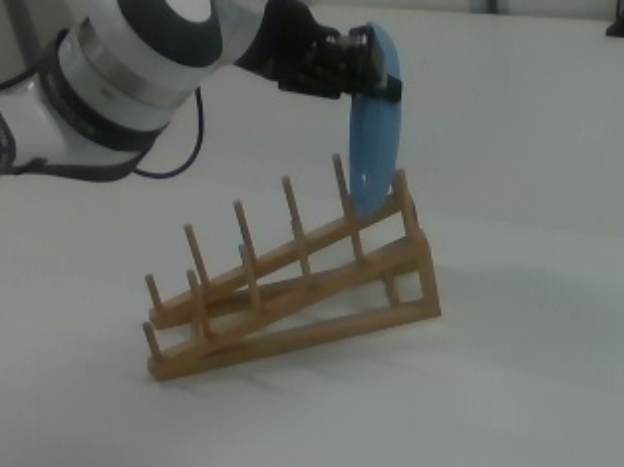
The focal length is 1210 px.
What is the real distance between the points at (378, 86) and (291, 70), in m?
0.11
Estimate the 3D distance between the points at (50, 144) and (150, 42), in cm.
11.2
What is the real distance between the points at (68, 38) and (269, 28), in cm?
17.5
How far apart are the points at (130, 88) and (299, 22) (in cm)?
19.7
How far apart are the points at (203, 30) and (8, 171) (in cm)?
17.4
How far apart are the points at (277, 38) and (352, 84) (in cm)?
12.0
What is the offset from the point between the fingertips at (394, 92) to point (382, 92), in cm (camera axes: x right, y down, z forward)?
-1.0, 0.4, -2.3
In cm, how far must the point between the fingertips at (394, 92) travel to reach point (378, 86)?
2.9
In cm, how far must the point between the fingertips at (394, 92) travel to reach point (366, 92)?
3.2
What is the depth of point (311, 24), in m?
1.04
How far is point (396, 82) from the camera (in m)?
1.13
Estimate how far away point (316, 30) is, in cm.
104.1
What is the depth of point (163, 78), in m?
0.88
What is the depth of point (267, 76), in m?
1.05
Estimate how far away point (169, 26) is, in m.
0.86
